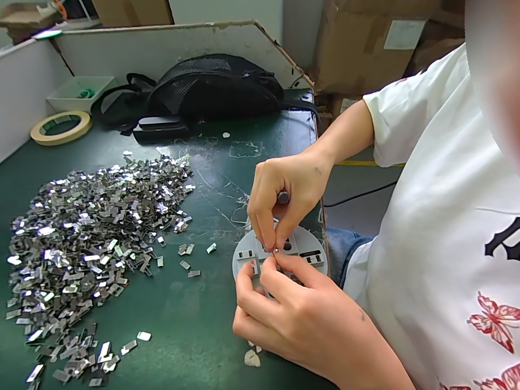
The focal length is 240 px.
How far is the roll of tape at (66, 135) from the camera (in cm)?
50.7
